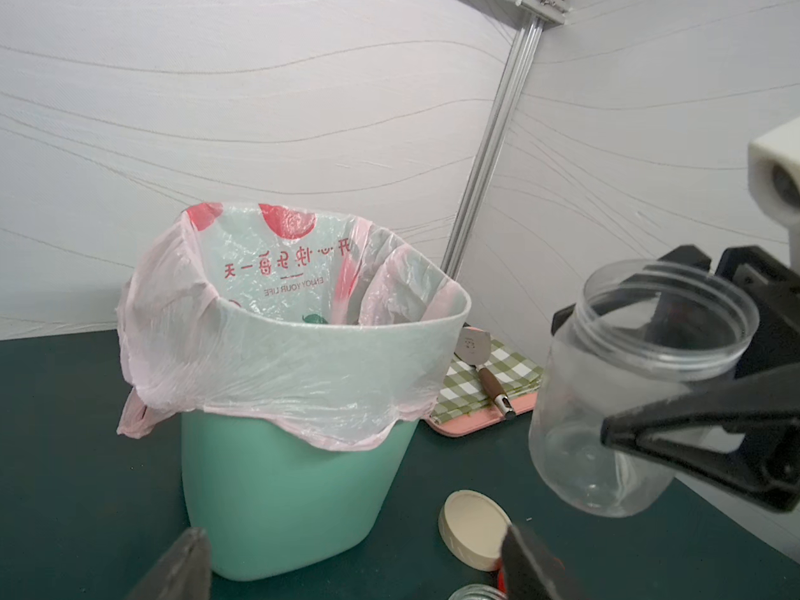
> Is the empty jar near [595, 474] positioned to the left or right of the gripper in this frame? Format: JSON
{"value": "right"}
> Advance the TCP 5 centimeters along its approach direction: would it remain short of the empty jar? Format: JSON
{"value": true}
